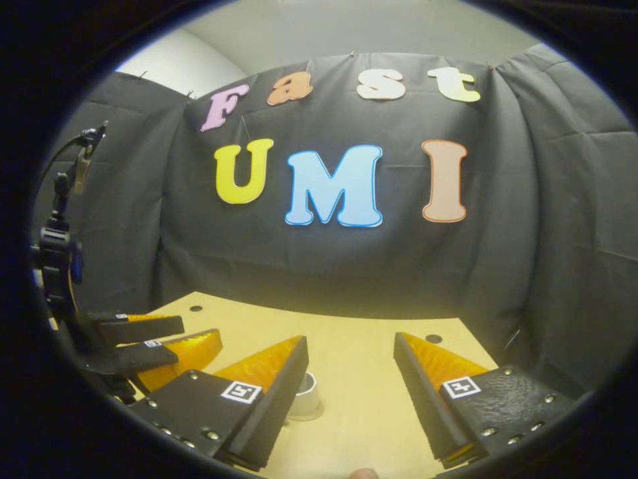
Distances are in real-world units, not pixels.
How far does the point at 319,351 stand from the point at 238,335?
264 millimetres

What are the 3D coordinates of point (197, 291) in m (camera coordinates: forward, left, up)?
(0.975, 0.657, -0.298)

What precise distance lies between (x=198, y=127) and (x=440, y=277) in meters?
1.45

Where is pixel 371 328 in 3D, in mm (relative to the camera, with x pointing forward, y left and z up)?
(636, -168, -338)

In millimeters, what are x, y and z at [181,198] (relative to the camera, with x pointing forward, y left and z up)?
(953, 752, 249)

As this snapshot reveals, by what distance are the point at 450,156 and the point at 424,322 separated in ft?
2.18

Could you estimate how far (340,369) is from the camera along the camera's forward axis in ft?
1.43

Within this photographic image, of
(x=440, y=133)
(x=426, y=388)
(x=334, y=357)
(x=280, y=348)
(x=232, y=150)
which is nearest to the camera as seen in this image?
(x=426, y=388)

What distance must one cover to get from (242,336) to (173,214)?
0.86 meters

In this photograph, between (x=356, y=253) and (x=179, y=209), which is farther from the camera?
(x=179, y=209)

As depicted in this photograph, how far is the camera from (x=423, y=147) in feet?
1.91

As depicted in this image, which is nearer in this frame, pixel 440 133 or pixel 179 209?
pixel 440 133

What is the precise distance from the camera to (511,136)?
0.45m

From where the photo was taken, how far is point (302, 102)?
73.7 cm

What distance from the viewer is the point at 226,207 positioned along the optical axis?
2.868ft

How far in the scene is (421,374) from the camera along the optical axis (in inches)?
3.09

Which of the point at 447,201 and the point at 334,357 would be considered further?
the point at 447,201

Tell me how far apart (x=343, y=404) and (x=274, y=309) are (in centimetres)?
53.4

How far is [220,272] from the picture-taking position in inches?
35.94

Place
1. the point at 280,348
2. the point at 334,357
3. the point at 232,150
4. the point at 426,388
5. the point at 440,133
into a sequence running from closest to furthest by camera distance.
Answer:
the point at 426,388 < the point at 280,348 < the point at 334,357 < the point at 440,133 < the point at 232,150

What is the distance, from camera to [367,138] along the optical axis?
65.8 cm

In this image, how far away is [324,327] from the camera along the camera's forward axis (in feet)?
2.17

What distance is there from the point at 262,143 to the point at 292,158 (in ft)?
0.62
